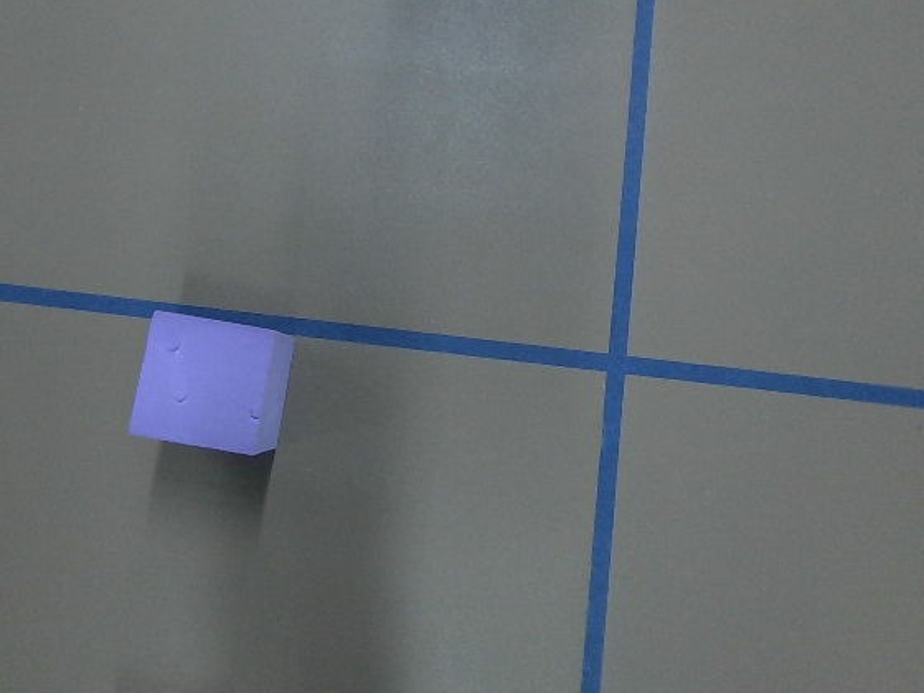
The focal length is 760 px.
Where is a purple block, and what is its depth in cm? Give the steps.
Pixel: (215, 375)
Opposite edges: (201, 446), (222, 323)
Size in pixels = sqrt((222 - 201)^2 + (446 - 323)^2) = 125 px
True size ≈ 6.0 cm
Distance from the camera = focal length * true size / size in pixels = 760 * 6.0 / 125 = 36.5 cm
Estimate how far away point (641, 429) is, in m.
0.419
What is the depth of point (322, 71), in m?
0.454
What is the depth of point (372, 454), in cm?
42.0
